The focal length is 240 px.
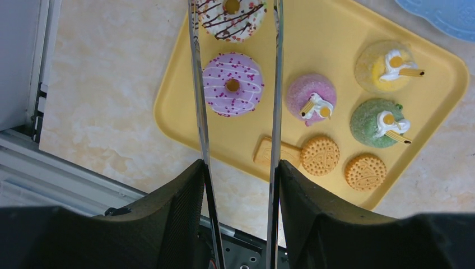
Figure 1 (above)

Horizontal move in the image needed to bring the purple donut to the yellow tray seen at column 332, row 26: right.
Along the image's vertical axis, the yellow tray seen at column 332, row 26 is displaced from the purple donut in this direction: up.
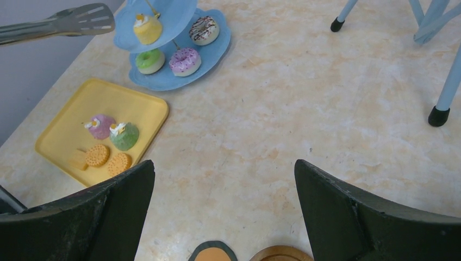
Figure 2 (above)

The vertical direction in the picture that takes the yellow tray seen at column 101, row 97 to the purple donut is up.
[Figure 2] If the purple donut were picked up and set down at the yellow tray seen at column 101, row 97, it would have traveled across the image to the left.
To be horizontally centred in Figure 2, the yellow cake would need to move right.
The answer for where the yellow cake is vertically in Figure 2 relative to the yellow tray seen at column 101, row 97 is up.
